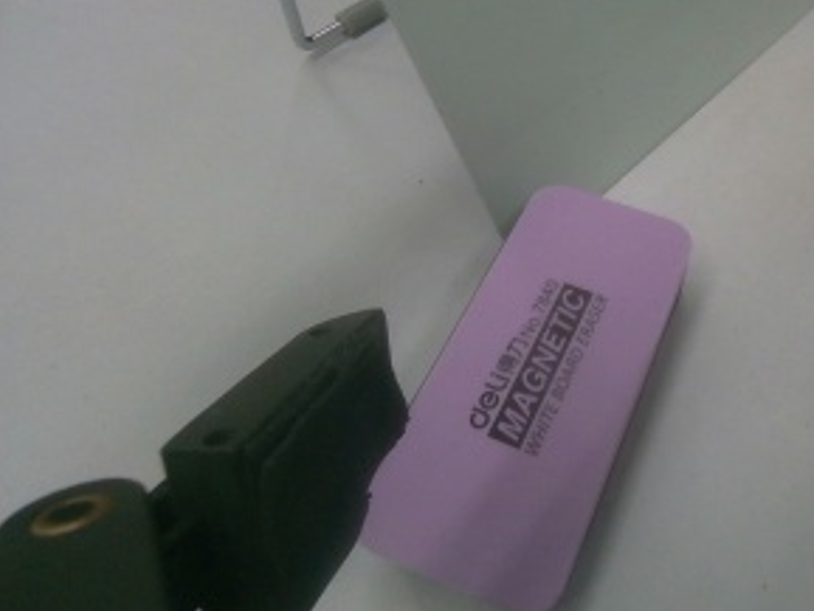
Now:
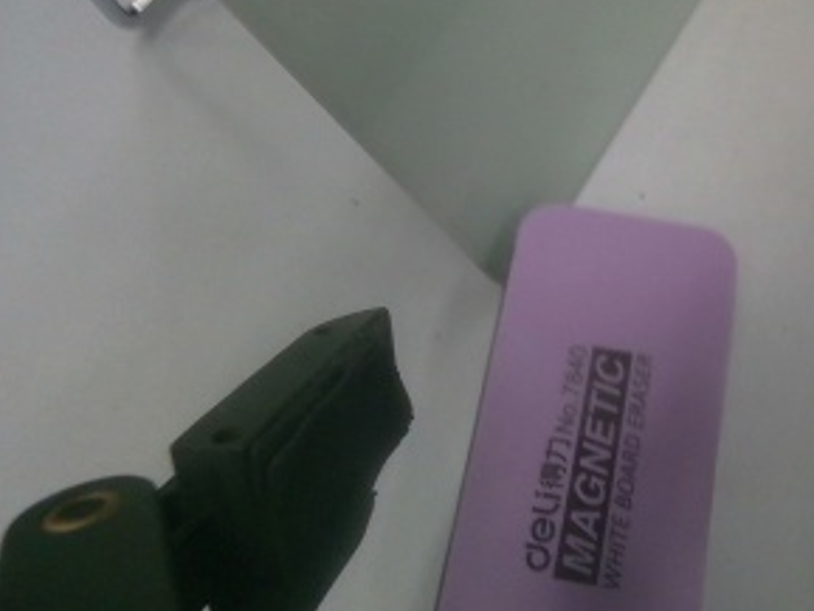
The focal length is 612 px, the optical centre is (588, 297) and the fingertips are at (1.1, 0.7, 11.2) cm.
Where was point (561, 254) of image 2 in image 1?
[556, 218]
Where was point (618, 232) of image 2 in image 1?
[604, 210]
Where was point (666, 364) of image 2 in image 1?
[617, 306]
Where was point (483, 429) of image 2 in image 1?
[462, 324]
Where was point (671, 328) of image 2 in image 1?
[628, 281]
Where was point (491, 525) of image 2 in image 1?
[449, 389]
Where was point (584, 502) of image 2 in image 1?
[527, 388]
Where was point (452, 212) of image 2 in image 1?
[492, 180]
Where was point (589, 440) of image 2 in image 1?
[543, 345]
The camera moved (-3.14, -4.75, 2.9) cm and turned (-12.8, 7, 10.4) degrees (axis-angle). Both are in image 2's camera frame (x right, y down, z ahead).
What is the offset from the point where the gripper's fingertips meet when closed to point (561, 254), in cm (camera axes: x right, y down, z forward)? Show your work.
In image 1: (556, 218)
Lens distortion: small
With the camera's turn undone = (556, 218) rotated by (12.8, -7, -10.4) degrees = (448, 85)
Disparity in y = 85 - 254 = -169 px
Pixels from centre = 85 - 297 = -212 px
Depth = (focal length * move down - pixels from centre * move ahead) / disparity = (612 * (-4.75) - (-212) * 2.9) / (-169) = (-2907 - (-614.8)) / (-169) = -2292.2 / (-169) = 13.6 cm
Right of the camera = (x - centre x) * depth / focal length = (561 - 588) * 13.6 / 612 = -0.6 cm
Down from the camera = (y - centre y) * depth / focal length = (254 - 297) * 13.6 / 612 = -1.0 cm
From the fingertips = (right, down, depth) - fingertips = (-0.6, -1.0, 13.6) - (1.1, 0.7, 11.2) = (-1.7, -1.7, 2.4) cm
Between the fingers? no
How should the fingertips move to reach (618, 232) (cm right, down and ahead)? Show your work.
In image 1: (604, 210)
Lens distortion: small
With the camera's turn undone = (604, 210) rotated by (12.8, -7, -10.4) degrees = (498, 68)
Disparity in y = 68 - 232 = -164 px
Pixels from centre = 68 - 297 = -229 px
Depth = (focal length * move down - pixels from centre * move ahead) / disparity = (612 * (-4.75) - (-229) * 2.9) / (-164) = (-2907 - (-664.1)) / (-164) = -2242.9 / (-164) = 13.7 cm
Right of the camera = (x - centre x) * depth / focal length = (618 - 588) * 13.7 / 612 = 0.7 cm
Down from the camera = (y - centre y) * depth / focal length = (232 - 297) * 13.7 / 612 = -1.5 cm
From the fingertips = (right, down, depth) - fingertips = (0.7, -1.5, 13.7) - (1.1, 0.7, 11.2) = (-0.4, -2.2, 2.5) cm
Between the fingers? no
